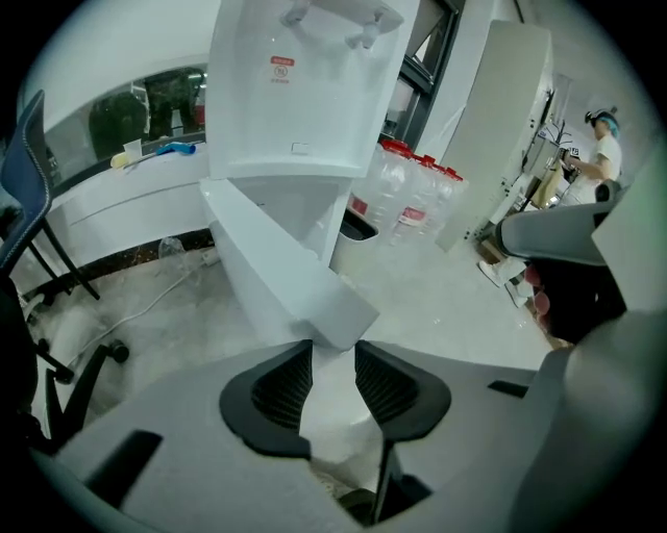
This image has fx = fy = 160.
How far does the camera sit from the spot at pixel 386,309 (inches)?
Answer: 22.7 in
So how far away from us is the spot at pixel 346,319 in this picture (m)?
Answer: 0.106 m
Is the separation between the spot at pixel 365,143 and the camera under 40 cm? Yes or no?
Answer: yes
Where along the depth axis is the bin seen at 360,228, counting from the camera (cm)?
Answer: 64.2 cm
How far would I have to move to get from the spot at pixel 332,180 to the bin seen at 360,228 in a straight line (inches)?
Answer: 13.2 in
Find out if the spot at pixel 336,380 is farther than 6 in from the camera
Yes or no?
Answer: yes
